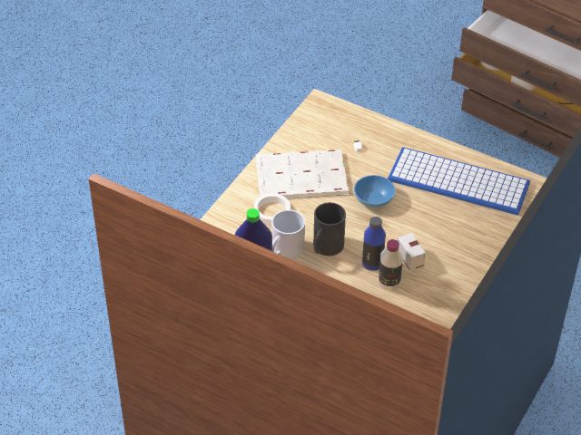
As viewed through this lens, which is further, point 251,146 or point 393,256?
point 251,146

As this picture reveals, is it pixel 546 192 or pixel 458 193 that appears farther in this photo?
pixel 458 193

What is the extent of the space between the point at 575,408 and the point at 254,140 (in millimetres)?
1507

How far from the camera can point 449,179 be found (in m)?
3.557

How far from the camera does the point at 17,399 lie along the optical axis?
3.975 meters

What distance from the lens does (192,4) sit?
529.8cm

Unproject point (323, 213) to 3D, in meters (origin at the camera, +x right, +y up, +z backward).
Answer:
(0.084, 0.010, -3.381)

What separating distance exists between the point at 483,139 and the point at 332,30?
2.649 feet

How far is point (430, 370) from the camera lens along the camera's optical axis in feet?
8.862

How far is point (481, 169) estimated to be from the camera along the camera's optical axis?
3.587m

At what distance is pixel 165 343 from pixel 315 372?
43.4 cm

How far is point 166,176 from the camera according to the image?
15.191 ft

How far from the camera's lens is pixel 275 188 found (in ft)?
11.588

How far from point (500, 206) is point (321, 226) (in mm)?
506

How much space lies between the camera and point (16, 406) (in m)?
3.957

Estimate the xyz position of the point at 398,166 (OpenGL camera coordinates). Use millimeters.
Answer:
(291, 138, -3591)

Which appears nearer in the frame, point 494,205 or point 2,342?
point 494,205

